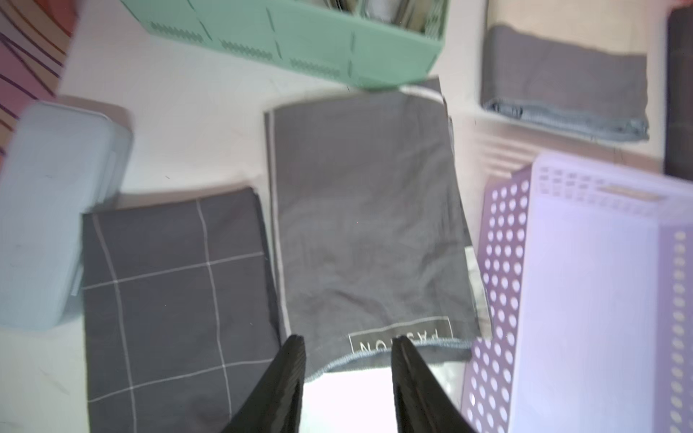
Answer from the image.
distance from camera to the surface at (308,172)? Reply in plain English. -> Around 26.5 cm.
what's the real distance the surface at (391,329) to the surface at (452,359)
Reply in plain English. -> Around 7.6 cm.
How far are the surface at (308,172) and the surface at (401,240) from each other? Reply in plain English. -> 12.3 cm or so.
The surface at (401,240) is how far from the camera? Reply in plain English. -> I'd estimate 26.5 cm.
For my depth test, please say which of the surface at (274,231) and the surface at (578,138) is the farther object. Reply in plain English. -> The surface at (578,138), I'd say.
How far away does the surface at (452,359) sit from the point where this was shot? Reply in plain English. -> 26.3 cm.
